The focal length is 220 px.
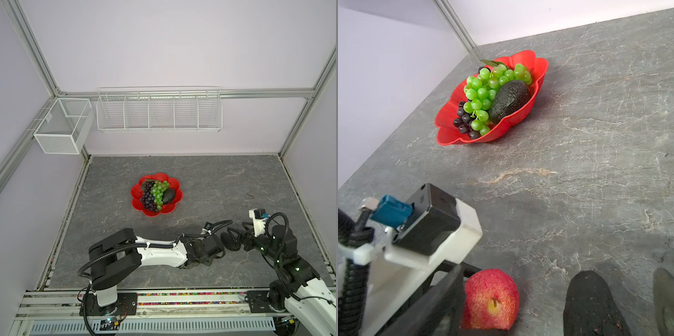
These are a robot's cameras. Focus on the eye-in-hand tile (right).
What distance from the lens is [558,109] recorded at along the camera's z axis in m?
0.375

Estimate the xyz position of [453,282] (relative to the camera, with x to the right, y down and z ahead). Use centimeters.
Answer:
(-1.9, 4.2, 9.5)

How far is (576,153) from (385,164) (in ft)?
1.653

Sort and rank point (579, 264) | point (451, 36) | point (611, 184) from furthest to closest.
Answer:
point (451, 36) → point (611, 184) → point (579, 264)

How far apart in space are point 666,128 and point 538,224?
201 mm

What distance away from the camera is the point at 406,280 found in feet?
0.522

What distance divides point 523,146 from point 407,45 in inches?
24.54

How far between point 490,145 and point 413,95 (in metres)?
0.514

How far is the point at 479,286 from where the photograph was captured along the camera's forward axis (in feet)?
0.704

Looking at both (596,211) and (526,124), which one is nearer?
(596,211)

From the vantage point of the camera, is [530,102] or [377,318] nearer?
[377,318]

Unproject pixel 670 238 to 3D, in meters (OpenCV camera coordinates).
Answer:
(0.156, 0.064, 0.178)

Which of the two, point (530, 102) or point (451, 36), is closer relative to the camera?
point (530, 102)

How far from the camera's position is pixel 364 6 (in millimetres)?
696

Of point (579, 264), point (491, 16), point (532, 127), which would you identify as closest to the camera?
point (579, 264)

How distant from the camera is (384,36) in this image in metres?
0.738

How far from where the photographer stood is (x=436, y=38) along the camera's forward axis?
0.821 meters

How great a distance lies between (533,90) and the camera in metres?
0.420

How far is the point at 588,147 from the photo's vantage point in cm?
29.2

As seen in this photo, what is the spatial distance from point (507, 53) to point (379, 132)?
1.504 ft

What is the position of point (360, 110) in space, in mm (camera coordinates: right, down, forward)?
(-407, -160, 739)

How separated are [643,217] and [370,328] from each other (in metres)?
0.229

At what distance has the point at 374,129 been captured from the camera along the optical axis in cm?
76.8
